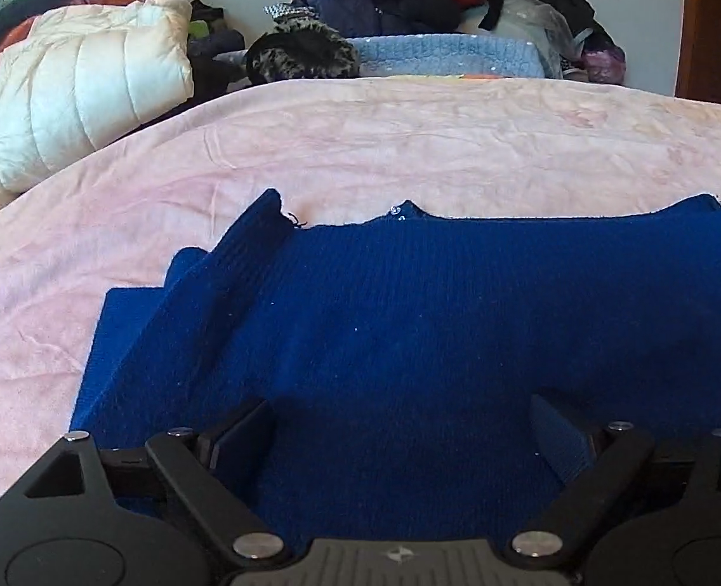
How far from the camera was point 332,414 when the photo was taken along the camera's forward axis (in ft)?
0.460

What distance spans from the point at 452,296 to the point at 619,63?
1.850 metres

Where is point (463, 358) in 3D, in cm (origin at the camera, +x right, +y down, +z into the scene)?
(3.4, 2.2, 15.3)

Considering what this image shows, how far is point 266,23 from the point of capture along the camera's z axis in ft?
6.821

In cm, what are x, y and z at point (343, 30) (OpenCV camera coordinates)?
(-6.5, -78.3, 127.1)

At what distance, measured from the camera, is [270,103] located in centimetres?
42.9

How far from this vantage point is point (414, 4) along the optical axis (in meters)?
1.239

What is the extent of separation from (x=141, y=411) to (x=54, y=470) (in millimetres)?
62

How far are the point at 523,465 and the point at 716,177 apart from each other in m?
0.289

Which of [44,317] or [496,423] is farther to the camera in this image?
[44,317]

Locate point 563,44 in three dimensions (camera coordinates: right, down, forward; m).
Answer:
(0.716, -0.903, 1.432)

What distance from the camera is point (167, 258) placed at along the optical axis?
0.793 ft

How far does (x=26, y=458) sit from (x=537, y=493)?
0.180 meters

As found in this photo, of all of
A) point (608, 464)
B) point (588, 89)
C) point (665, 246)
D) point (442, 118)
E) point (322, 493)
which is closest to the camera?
point (608, 464)

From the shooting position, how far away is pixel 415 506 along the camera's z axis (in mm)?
113

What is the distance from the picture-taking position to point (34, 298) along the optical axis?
227mm

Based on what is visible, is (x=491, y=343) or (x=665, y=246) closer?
(x=491, y=343)

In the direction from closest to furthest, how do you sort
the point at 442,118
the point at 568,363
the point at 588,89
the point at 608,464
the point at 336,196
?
the point at 608,464 < the point at 568,363 < the point at 336,196 < the point at 442,118 < the point at 588,89

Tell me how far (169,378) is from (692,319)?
0.195m

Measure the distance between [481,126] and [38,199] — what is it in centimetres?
38.9

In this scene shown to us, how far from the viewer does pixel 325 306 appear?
0.181m

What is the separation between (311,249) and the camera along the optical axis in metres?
0.214

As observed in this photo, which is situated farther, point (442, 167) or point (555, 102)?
point (555, 102)
